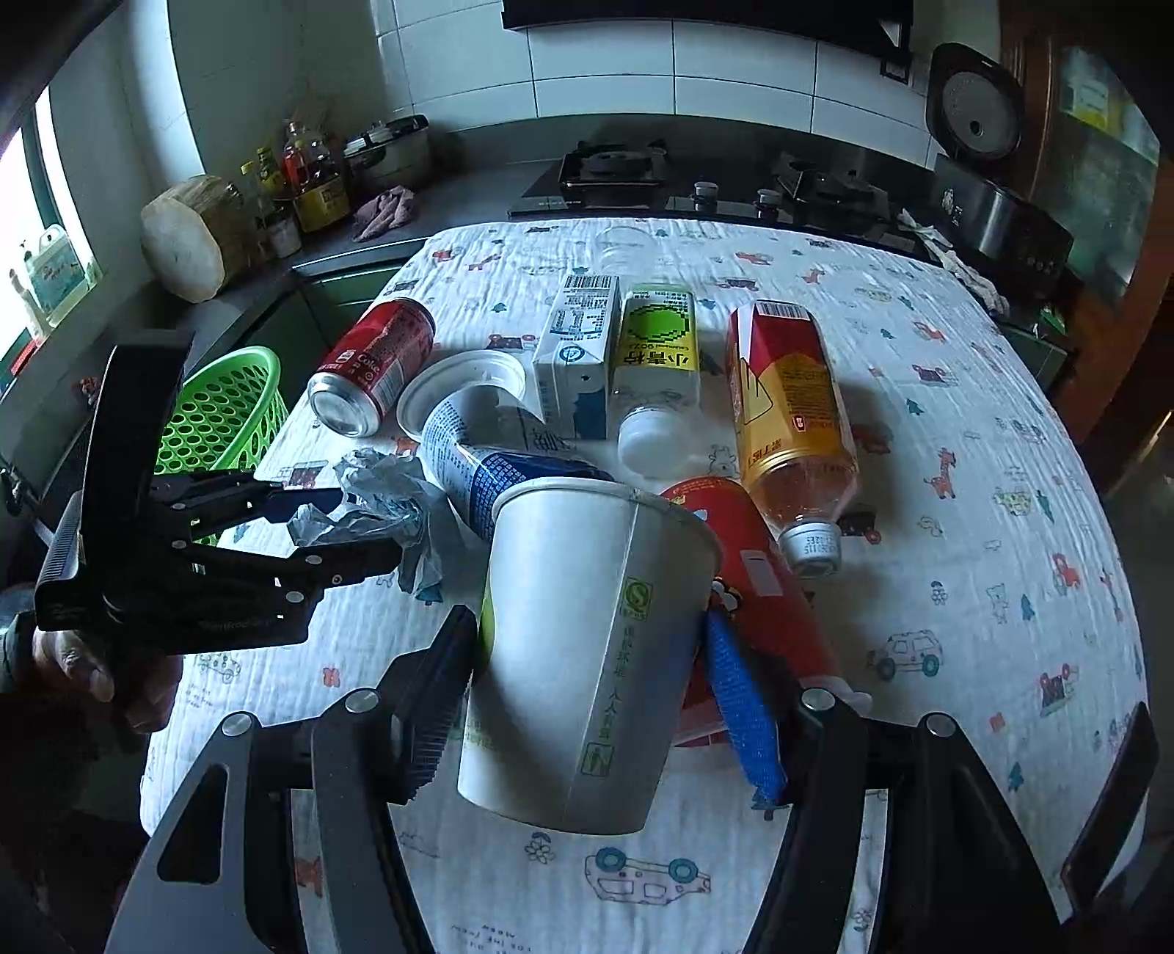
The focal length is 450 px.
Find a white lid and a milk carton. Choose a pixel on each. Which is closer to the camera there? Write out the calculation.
White lid: pixel (467, 369), depth ≈ 33.2 cm
Milk carton: pixel (572, 352), depth ≈ 24.3 cm
Depths: 24.3 < 33.2
Closer: milk carton
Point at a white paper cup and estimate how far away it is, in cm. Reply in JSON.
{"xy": [601, 574], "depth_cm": 9.8}
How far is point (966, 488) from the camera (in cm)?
24.1
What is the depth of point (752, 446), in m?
0.219
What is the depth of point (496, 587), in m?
0.109
